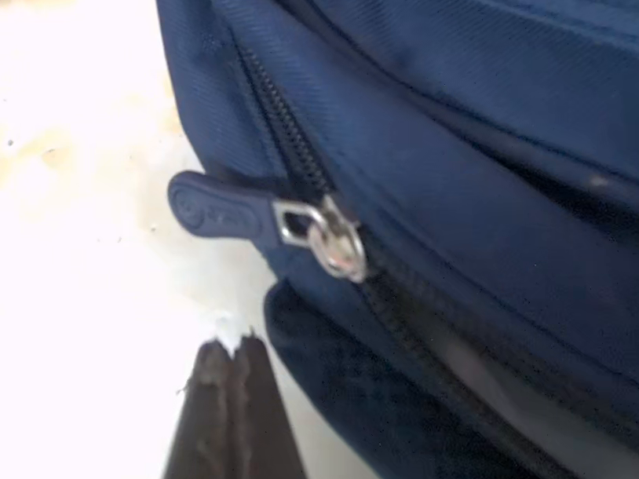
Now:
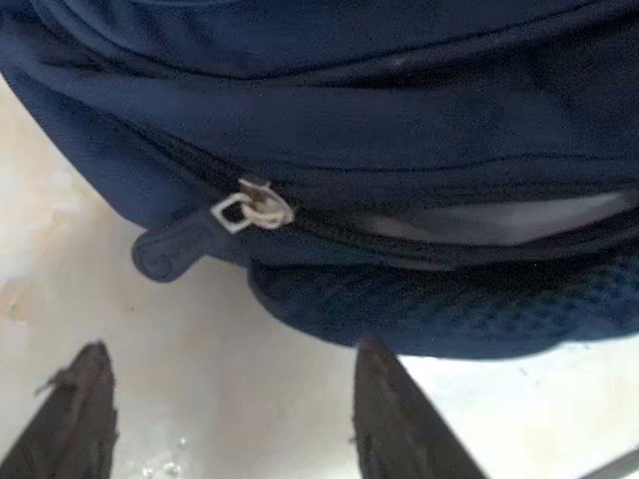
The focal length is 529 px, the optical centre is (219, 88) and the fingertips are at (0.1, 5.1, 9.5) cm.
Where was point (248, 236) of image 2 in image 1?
[297, 256]
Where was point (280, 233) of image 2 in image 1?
[335, 283]
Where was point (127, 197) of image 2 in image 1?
[198, 121]
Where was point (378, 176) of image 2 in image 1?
[490, 304]
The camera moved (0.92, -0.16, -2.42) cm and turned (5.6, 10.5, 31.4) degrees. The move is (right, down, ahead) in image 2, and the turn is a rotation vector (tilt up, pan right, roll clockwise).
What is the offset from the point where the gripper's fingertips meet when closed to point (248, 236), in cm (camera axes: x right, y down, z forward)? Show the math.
Same point in image 1: (297, 256)
Lens distortion: small
Without the rotation = (297, 256) rotated by (-5.6, -10.5, -31.4) degrees = (295, 267)
Disparity in x = 295 − 248 = 47 px
Pixels from centre = 295 − 219 = 76 px
Depth = (focal length × move right − pixels from centre × move ahead) / disparity = (529 × 0.92 − 76 × (-2.42)) / 47 = (486.68 − (-183.92)) / 47 = 670.6 / 47 = 14.3 cm
Right of the camera ≈ 0.8 cm
Down from the camera ≈ 3.7 cm
Offset = (right, down, depth) − fingertips = (0.8, 3.7, 14.3) − (0.1, 5.1, 9.5) = (0.7, -1.4, 4.8) cm
Between the fingers? no
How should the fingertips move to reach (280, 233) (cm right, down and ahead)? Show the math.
Same point in image 1: (335, 283)
Lens distortion: small, but non-square pixels can throw off triangulation
Depth by eye ≈ 13.4 cm
Right of the camera ≈ 1.6 cm
Down from the camera ≈ 3.4 cm
Offset = (right, down, depth) − fingertips = (1.6, 3.4, 13.4) − (0.1, 5.1, 9.5) = (1.5, -1.7, 3.9) cm
Between the fingers? no
